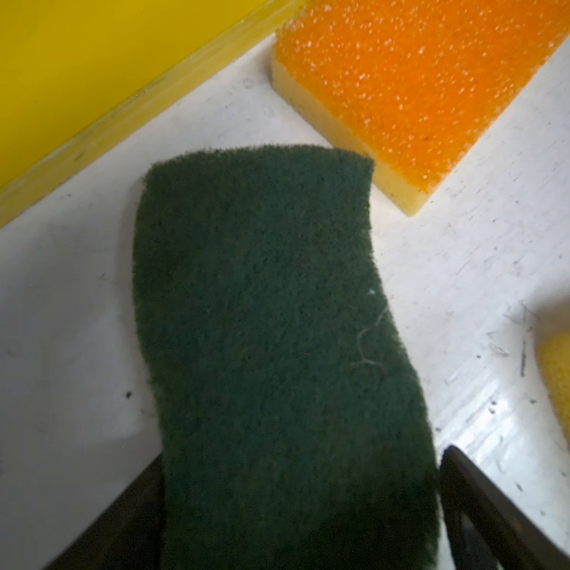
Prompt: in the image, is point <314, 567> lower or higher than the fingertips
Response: lower

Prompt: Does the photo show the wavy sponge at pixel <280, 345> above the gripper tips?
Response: yes

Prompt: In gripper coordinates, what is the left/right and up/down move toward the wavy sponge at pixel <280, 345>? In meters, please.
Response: left 0.008 meters, up 0.032 meters

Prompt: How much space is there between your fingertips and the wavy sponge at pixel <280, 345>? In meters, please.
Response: 0.035 meters

